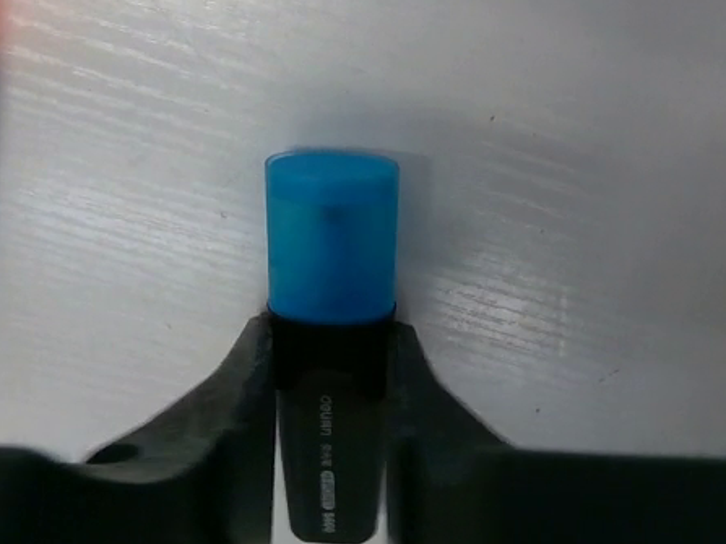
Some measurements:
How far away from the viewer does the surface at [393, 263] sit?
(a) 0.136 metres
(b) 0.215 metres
a
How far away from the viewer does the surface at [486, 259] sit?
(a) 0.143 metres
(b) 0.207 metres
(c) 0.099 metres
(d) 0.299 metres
a
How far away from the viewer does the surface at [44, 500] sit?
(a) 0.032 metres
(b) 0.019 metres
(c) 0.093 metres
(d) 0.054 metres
a
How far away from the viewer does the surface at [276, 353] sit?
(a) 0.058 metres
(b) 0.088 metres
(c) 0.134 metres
c
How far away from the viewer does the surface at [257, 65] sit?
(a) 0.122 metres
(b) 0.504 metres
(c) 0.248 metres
a
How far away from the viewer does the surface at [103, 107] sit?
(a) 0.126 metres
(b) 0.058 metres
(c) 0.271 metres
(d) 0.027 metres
a
